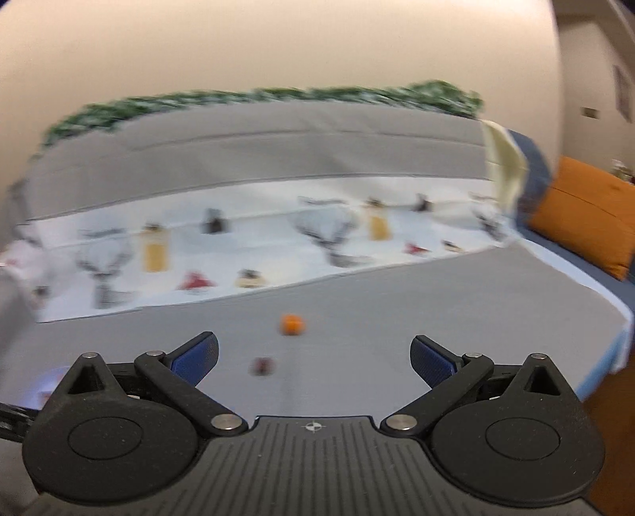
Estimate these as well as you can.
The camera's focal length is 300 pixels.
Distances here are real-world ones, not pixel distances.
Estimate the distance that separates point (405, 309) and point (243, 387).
The distance separating point (405, 309) and point (243, 387) is roughly 14.1 in.
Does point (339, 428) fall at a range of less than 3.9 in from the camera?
yep
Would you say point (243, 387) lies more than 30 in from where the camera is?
nope
